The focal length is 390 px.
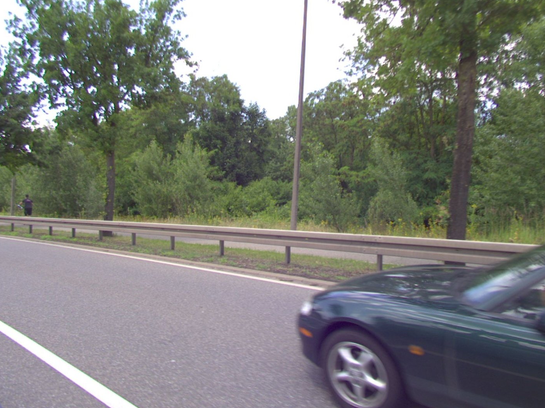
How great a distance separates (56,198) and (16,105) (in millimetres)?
10083

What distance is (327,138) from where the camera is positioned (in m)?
27.3

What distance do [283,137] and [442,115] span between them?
3106cm

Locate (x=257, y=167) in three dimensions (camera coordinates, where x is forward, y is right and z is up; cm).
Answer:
(3236, -129, 295)

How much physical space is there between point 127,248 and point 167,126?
22698 mm

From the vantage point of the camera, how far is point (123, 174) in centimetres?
3312

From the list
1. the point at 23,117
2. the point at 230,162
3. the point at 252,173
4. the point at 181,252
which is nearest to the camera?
the point at 181,252

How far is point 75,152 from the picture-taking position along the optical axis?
93.3 ft

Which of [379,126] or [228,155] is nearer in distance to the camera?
[379,126]

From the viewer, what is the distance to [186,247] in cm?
1130

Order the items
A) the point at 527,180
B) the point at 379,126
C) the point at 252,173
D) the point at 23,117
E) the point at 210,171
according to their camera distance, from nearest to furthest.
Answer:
the point at 527,180
the point at 379,126
the point at 23,117
the point at 210,171
the point at 252,173

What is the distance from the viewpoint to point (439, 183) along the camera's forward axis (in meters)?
18.6

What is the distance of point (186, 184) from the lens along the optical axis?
22214 mm

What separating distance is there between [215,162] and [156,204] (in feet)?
24.3

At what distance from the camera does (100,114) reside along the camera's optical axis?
14.3 meters

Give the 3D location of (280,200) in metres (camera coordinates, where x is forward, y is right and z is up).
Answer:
(27.09, 0.59, 0.22)

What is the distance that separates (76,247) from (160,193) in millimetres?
13072

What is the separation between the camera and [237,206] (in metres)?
25.1

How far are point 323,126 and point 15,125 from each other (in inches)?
731

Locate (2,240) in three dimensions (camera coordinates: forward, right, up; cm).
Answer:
(1471, -1012, -134)

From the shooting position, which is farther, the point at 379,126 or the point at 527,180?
the point at 379,126

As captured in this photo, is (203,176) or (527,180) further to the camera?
(203,176)

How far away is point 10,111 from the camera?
812 inches
